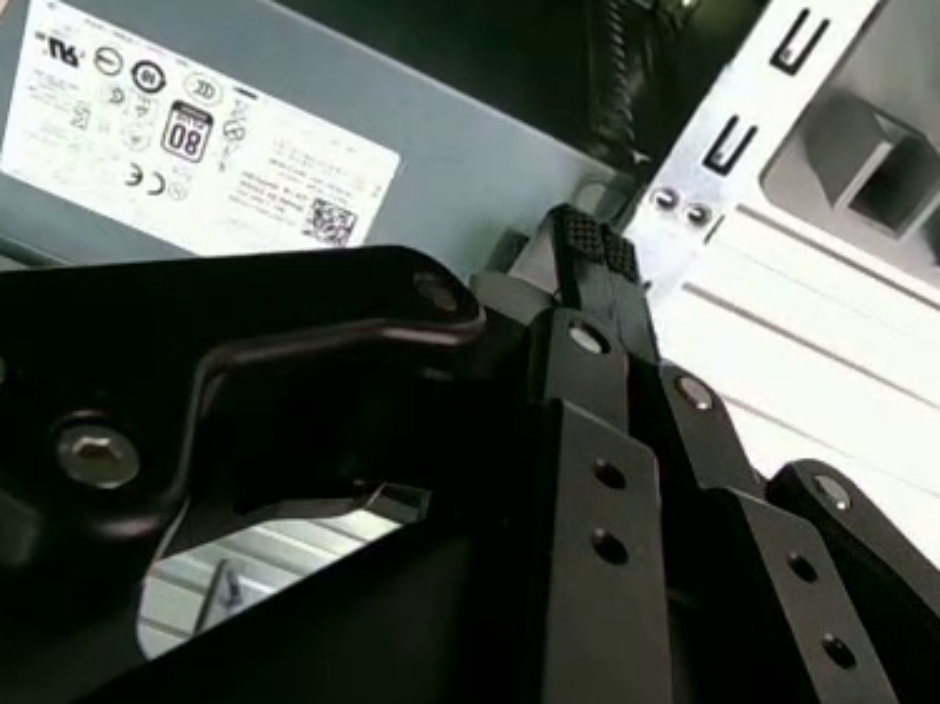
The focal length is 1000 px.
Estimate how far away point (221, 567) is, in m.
0.51
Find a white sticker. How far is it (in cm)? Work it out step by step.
Position in the image: (131, 131)
Opposite edges: (16, 80), (365, 235)
Size in the image = √((365 - 16)² + (235 - 80)²) = 382 px
Actual size ≈ 7.7 cm
Depth = focal length · actual size / size in the image = 1000 · 7.7 / 382 = 20.2 cm
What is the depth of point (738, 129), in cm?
18.2
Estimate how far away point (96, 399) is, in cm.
7.7
